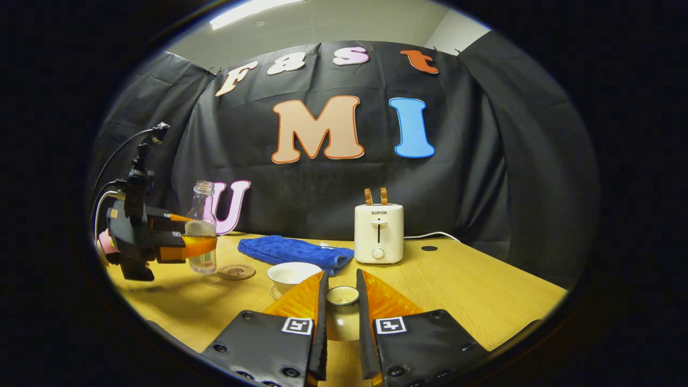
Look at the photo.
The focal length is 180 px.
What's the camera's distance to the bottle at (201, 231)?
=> approximately 21 cm
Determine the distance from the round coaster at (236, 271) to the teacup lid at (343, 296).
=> approximately 34 cm
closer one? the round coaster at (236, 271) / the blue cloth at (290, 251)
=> the round coaster
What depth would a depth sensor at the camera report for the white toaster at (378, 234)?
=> approximately 41 cm
